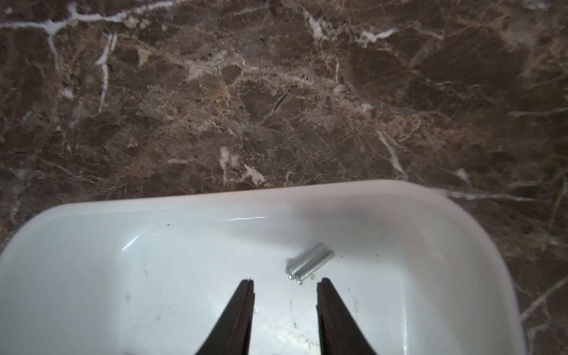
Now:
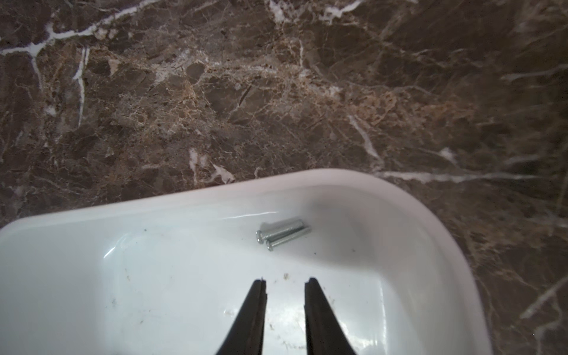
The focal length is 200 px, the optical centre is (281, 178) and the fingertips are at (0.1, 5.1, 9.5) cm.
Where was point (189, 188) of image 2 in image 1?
[217, 187]
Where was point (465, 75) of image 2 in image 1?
[480, 107]
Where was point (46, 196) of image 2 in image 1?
[54, 182]
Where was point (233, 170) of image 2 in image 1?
[264, 172]
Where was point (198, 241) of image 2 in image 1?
[224, 239]
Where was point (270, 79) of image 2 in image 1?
[306, 90]
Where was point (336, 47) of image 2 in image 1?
[370, 68]
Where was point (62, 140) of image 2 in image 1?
[78, 125]
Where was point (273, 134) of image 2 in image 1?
[306, 141]
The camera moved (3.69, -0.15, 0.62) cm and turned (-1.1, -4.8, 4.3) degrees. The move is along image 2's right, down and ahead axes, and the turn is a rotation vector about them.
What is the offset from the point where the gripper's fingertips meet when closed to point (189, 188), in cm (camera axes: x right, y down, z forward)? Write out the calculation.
Same point in image 1: (217, 187)
Lens distortion: small
Without the rotation = (217, 187) rotated by (1.1, 4.8, -4.3) degrees = (236, 187)
Shift in x = 236 - 189 = 47 px
Pixels from centre = 236 - 281 = -45 px
Depth = (focal length × move right - pixels from centre × move ahead) / shift = (200 × 3.69 - (-45) × 0.62) / 47 = (738 - (-27.9)) / 47 = 765.9 / 47 = 16.3 cm
Right of the camera = (x - centre x) × depth / focal length = (189 - 281) × 16.3 / 200 = -7.5 cm
Down from the camera = (y - centre y) × depth / focal length = (188 - 178) × 16.3 / 200 = 0.8 cm
Offset = (right, down, depth) - fingertips = (-7.5, 0.8, 16.3) - (0.1, 5.1, 9.5) = (-7.6, -4.3, 6.8) cm
If I closed now, would that point be between the fingertips? no
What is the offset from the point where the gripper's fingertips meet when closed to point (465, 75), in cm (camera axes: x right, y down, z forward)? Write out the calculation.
Same point in image 1: (480, 107)
Lens distortion: small
Without the rotation = (480, 107) rotated by (1.1, 4.8, -4.3) degrees = (511, 79)
Shift in x = 511 - 465 = 46 px
Pixels from centre = 511 - 281 = 230 px
Depth = (focal length × move right - pixels from centre × move ahead) / shift = (200 × 3.69 - 230 × 0.62) / 46 = (738 - 142.6) / 46 = 595.4 / 46 = 12.9 cm
Right of the camera ≈ 11.9 cm
Down from the camera ≈ -6.2 cm
Offset = (right, down, depth) - fingertips = (11.9, -6.2, 12.9) - (0.1, 5.1, 9.5) = (11.8, -11.3, 3.4) cm
If I closed now, would that point be between the fingertips? no
